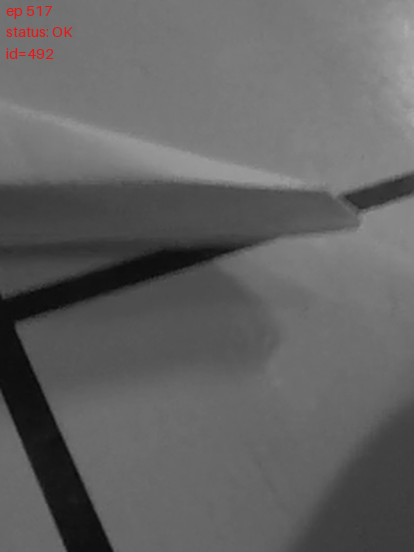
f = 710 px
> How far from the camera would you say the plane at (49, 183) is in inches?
3.5
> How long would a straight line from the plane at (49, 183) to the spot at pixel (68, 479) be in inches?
1.5
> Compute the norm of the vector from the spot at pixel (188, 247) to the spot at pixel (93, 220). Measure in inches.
0.5
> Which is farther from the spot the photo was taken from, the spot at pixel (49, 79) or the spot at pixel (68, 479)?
spot at pixel (49, 79)
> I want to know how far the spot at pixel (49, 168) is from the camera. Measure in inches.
3.6
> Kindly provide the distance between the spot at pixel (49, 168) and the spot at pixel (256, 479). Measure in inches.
1.8
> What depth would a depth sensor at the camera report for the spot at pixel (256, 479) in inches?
2.9
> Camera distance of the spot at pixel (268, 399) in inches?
3.2
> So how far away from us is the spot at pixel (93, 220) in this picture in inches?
3.5
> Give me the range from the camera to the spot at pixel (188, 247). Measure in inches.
3.6
